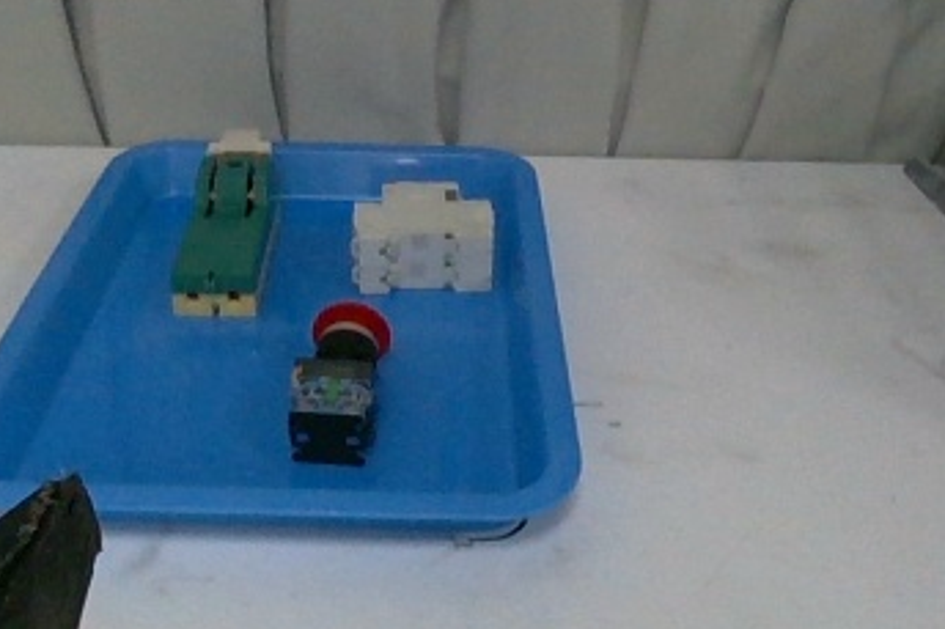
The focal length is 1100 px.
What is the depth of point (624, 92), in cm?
72.3
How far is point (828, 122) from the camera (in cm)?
72.6
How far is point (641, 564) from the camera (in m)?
0.438
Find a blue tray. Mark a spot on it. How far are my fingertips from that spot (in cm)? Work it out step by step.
Where the fingertips would meet: pixel (518, 492), depth ≈ 10.2 cm
Blue tray: pixel (122, 394), depth ≈ 52.2 cm
Forward = object depth - fingertip depth = 52.2 - 10.2 = 42.0 cm
Right of the fingertips ≈ -15.2 cm
Down from the fingertips ≈ 4.2 cm
Total distance = √(forward² + right² + down²) = √(42.0² + (-15.2)² + 4.2²) = 44.9 cm
